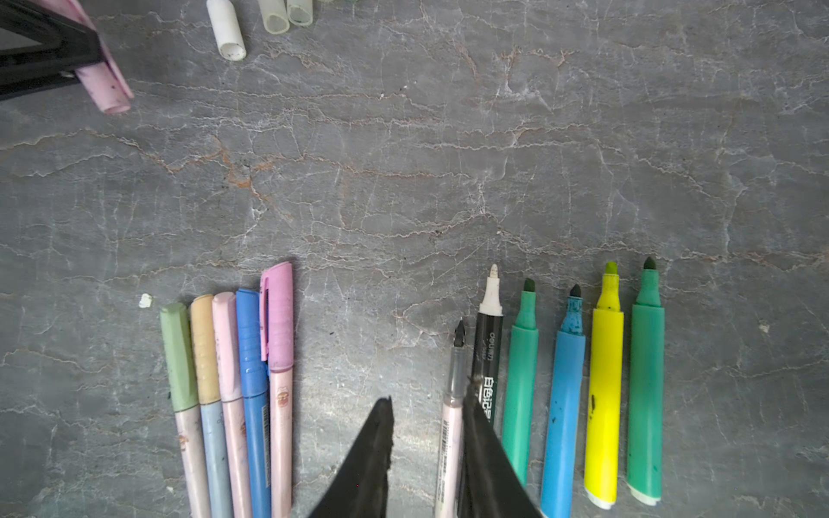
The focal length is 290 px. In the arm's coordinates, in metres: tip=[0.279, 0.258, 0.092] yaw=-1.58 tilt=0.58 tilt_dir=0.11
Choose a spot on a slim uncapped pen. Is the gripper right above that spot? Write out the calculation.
Slim uncapped pen: pixel (450, 431)
Spot straight below the gripper: (432, 354)
Gap right in the picture ≈ 0.009 m
Gap up in the picture ≈ -0.036 m
Picture right, in the arm's axes = (cos(yaw), sin(yaw)) = (cos(-1.58), sin(-1.58)) = (-0.009, -1.000)
Picture up, in the arm's axes = (-sin(yaw), cos(yaw)) = (1.000, -0.009)
Move = gap right × picture right + gap up × picture up = 0.009 × (-0.009, -1.000) + (-0.036) × (1.000, -0.009) = (-0.036, -0.009) m
Target = tip + move = (0.279, 0.258) + (-0.036, -0.009) = (0.243, 0.249) m
Distance to move = √((-0.036)² + (-0.009)²) = 0.037 m
Lined up (within 0.02 m)? 0.037 ≥ 0.02, so no
